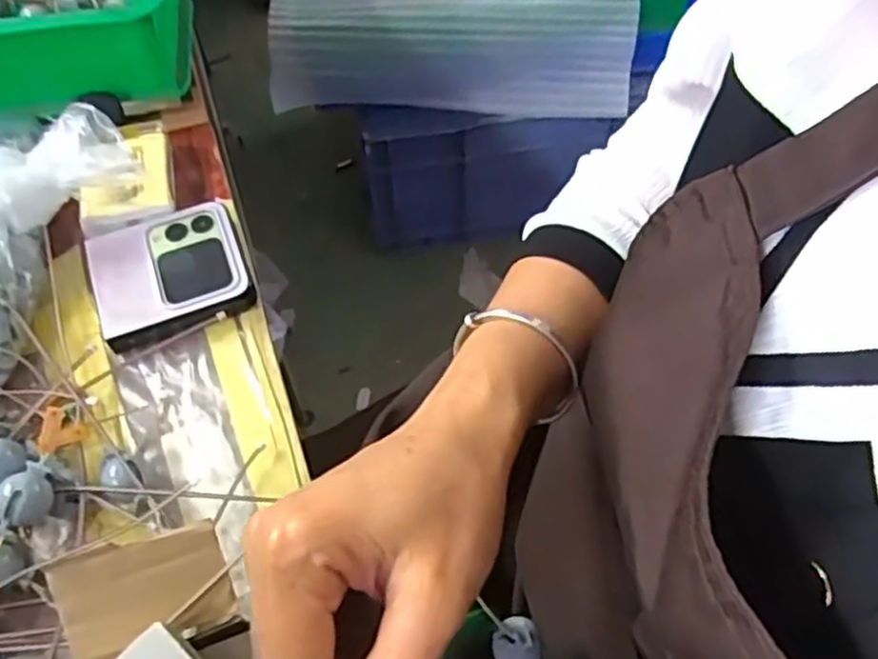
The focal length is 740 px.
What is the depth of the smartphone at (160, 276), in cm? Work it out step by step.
Edges: (94, 298), (241, 251)
Actual size across the view ≈ 9.2 cm
Size in the image = sqrt((241 - 94)^2 + (298 - 251)^2) = 154 px
Distance = focal length * actual size / size in the image = 740 * 9.2 / 154 = 44.2 cm
